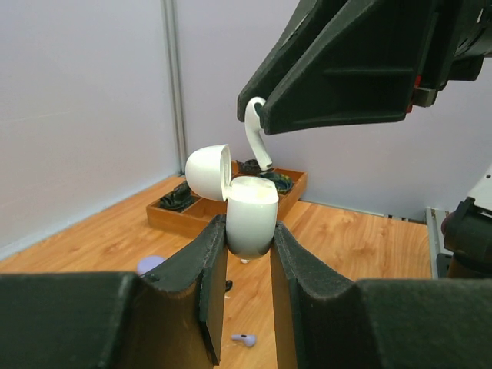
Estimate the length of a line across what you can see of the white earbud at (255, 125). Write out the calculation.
Real span ≈ 3.2 cm
Edges: (253, 99), (260, 167)
Apparent span = √((260 − 253)² + (167 − 99)²) = 68 px
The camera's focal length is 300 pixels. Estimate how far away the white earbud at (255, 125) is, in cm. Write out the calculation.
Depth = focal length × real span ÷ apparent span = 300 × 3.2 ÷ 68 = 14.1 cm
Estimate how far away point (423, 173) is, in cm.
71.4
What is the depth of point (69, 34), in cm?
61.6
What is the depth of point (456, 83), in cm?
62.1
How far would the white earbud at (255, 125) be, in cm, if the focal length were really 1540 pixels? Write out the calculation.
Depth = focal length × real span ÷ apparent span = 1540 × 3.2 ÷ 68 = 72.5 cm
